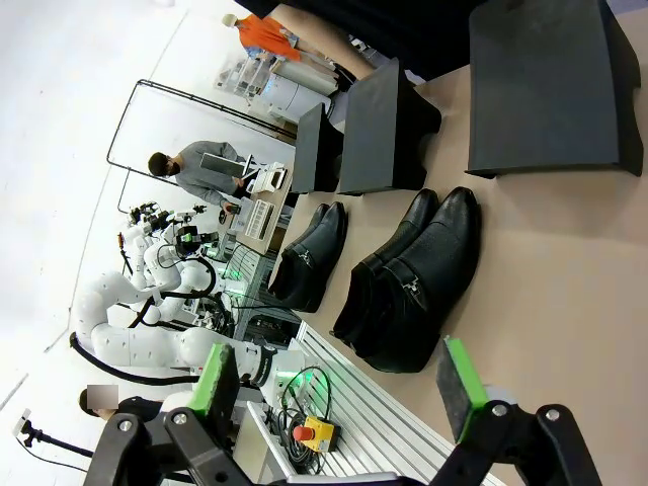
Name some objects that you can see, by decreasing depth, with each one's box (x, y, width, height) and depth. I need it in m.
white keyboard: [245, 199, 29, 41]; 2.364 m
black leather shoe: [268, 204, 61, 95]; 0.869 m
black leather shoe: [275, 202, 72, 110]; 0.812 m
yellow emergency stop box: [301, 416, 39, 37]; 0.807 m
black leather shoe: [330, 188, 109, 157]; 0.524 m
black leather shoe: [354, 187, 128, 186]; 0.446 m

